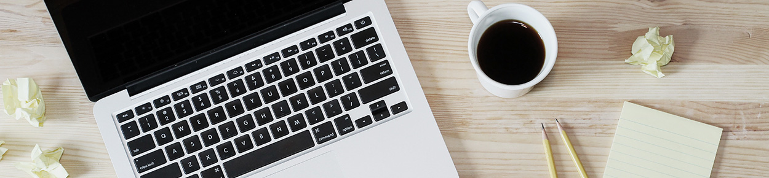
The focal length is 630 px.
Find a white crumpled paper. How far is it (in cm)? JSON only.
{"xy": [652, 52], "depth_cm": 65.6}
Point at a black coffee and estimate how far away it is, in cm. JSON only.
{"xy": [510, 52], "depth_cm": 63.5}
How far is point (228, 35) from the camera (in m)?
0.670
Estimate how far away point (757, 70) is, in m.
0.671
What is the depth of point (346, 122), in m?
0.642
